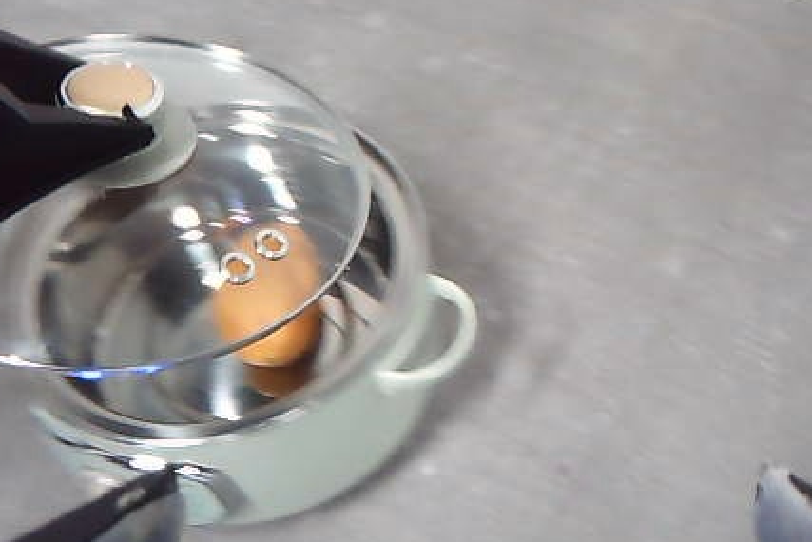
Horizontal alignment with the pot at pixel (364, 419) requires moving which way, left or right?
left
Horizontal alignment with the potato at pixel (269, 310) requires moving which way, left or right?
left
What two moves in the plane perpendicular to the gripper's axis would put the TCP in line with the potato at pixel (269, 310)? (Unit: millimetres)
118 left / 105 down
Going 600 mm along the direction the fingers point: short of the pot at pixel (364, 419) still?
no
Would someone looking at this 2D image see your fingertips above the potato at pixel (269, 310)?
no
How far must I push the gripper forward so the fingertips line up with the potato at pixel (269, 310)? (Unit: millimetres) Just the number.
357
